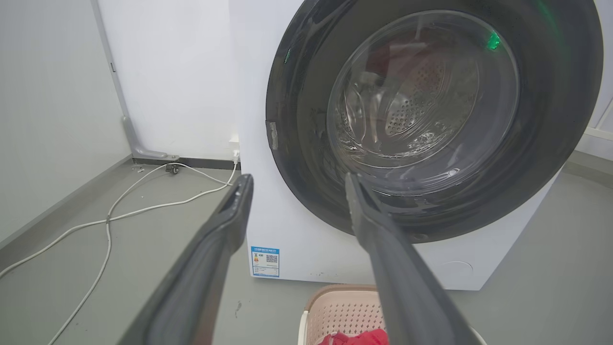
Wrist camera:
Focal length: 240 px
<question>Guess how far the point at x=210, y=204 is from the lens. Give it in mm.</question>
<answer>Somewhere near 939mm.</answer>
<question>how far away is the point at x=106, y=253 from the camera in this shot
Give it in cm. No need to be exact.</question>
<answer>Estimated at 72cm.</answer>
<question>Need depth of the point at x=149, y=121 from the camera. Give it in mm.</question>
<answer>I'd say 1068mm.</answer>
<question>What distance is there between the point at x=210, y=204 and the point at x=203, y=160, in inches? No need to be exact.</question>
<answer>About 12in apart.</answer>
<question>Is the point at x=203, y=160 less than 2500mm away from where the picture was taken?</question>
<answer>Yes</answer>
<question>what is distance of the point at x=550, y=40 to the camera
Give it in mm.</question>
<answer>Approximately 296mm.</answer>
